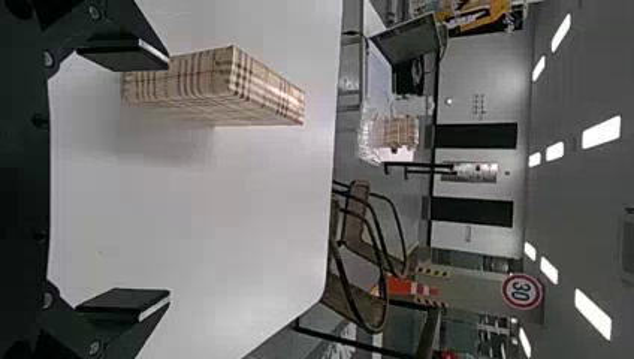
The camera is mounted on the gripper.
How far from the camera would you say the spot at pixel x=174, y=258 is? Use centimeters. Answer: 30.4 cm
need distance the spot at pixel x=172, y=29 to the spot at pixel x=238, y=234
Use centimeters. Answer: 22.8 cm
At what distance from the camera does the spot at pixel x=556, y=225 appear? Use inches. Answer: 240.5 in
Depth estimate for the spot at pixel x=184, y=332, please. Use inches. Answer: 12.8 in
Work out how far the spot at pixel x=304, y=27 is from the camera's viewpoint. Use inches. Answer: 20.5 in
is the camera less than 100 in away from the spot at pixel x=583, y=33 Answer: No
